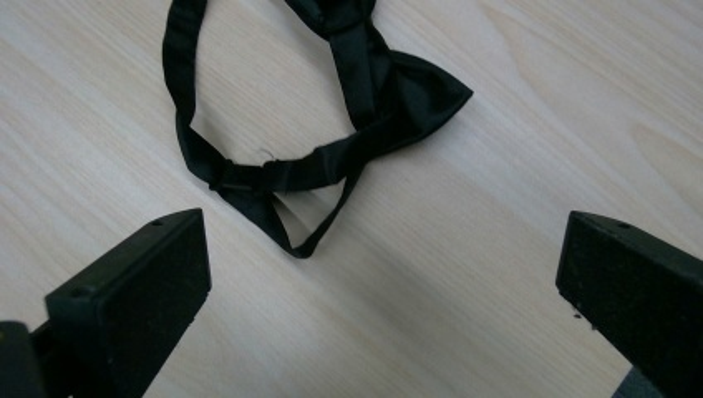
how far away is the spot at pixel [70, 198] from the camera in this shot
It's roughly 16.3 cm from the lens.
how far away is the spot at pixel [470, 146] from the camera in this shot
It's roughly 16.1 cm from the lens.
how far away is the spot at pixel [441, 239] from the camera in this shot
It's roughly 15.8 cm from the lens.
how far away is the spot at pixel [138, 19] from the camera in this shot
It's roughly 17.0 cm from the lens.
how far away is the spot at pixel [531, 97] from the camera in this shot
It's roughly 16.4 cm from the lens.
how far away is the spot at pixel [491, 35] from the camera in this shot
It's roughly 16.7 cm from the lens.
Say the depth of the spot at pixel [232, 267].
It's roughly 15.9 cm from the lens.
